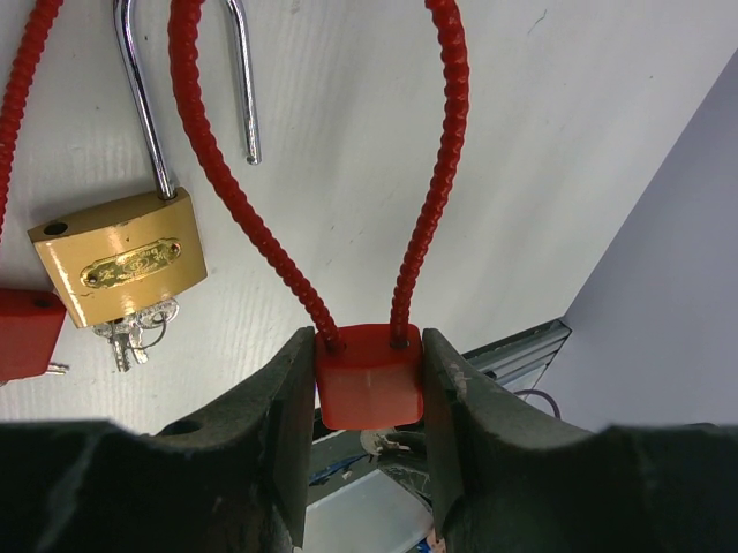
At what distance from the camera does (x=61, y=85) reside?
0.472ft

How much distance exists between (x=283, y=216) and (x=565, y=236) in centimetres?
35.9

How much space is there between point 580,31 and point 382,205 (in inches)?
6.99

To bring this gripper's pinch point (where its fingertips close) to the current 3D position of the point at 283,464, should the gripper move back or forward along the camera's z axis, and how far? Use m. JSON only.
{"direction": "back", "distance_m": 0.065}

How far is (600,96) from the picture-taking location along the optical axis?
356 millimetres

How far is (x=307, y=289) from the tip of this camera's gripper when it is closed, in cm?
3.7

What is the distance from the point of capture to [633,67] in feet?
1.184

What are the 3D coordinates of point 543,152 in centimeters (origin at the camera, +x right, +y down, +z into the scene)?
(13.2, -9.7, 35.4)

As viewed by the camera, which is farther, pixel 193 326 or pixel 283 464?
pixel 193 326

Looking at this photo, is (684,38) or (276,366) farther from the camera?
(684,38)

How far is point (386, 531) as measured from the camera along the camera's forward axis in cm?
75.6

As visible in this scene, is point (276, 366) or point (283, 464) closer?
point (283, 464)

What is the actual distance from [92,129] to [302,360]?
0.117 m

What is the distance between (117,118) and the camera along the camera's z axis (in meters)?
0.159

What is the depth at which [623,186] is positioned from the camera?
502 millimetres

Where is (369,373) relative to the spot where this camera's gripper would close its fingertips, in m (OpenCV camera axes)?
(0.000, 0.009, -0.019)

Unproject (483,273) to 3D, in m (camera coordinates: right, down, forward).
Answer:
(0.099, -0.002, 0.414)

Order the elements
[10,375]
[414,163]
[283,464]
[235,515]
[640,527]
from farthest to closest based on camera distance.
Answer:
[414,163] > [10,375] > [283,464] > [235,515] > [640,527]

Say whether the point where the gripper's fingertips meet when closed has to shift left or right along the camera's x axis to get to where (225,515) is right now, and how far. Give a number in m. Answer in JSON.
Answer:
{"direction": "left", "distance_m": 0.017}

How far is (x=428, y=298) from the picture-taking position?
1.241 ft

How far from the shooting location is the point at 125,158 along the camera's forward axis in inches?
6.62

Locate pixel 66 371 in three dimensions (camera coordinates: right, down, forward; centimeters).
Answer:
(-14.3, 4.4, 20.6)

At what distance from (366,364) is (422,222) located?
0.147 feet

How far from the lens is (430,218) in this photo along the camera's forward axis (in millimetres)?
112

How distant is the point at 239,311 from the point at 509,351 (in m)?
0.427

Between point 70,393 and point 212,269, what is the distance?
9.0 centimetres

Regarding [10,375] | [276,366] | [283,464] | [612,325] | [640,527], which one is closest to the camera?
[640,527]
